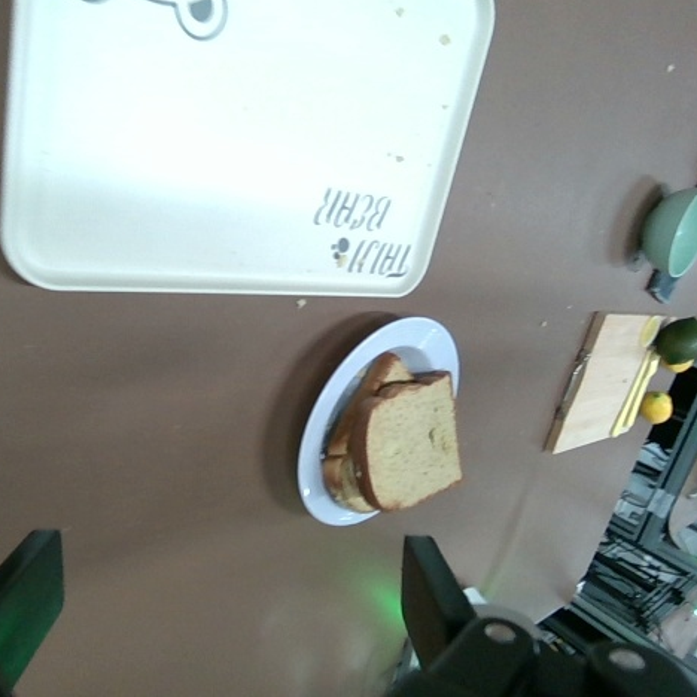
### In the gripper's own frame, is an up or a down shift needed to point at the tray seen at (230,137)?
Up

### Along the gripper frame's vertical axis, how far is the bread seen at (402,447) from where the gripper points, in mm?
Down 60mm

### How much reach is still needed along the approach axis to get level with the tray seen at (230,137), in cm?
Approximately 23.3cm

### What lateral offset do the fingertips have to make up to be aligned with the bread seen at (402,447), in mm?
Right 129mm

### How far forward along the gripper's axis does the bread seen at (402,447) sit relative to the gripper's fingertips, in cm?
Approximately 35.0cm

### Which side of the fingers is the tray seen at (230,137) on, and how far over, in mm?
Left 16mm

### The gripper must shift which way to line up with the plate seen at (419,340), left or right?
Right

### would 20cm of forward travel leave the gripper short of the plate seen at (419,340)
Yes

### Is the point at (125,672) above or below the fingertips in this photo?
Below

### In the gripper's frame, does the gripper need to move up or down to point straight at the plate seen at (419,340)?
Up

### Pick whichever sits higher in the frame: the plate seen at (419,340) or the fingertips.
The plate seen at (419,340)

